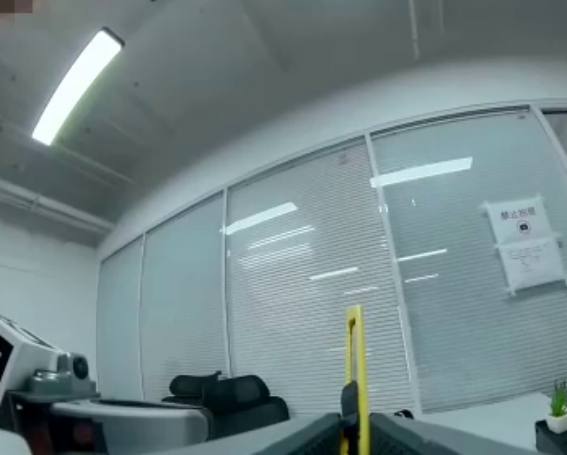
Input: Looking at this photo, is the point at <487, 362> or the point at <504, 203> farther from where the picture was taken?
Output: The point at <504, 203>
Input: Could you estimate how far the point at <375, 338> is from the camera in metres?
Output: 1.008 m
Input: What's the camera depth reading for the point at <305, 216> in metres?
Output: 1.494 m
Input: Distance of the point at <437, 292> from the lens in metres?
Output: 0.946 m
